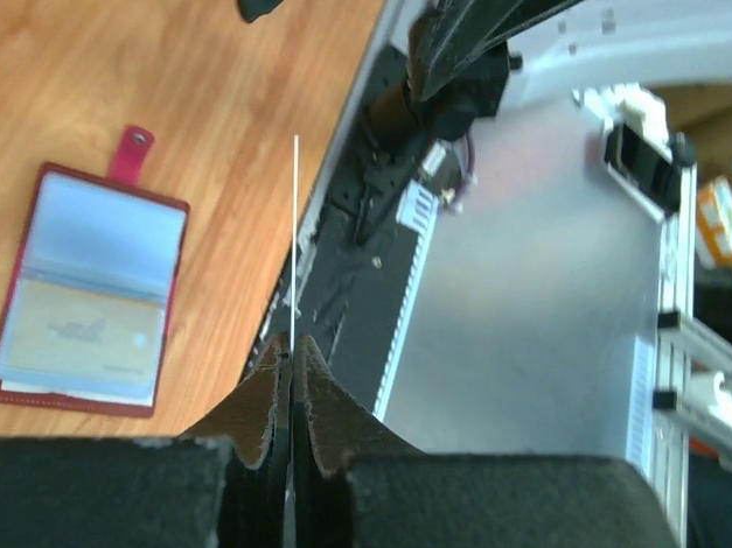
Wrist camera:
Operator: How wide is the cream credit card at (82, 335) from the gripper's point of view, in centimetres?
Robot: 5.5 centimetres
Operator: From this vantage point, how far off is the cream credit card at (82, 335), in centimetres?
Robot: 32.2 centimetres
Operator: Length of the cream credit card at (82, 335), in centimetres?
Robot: 9.3 centimetres
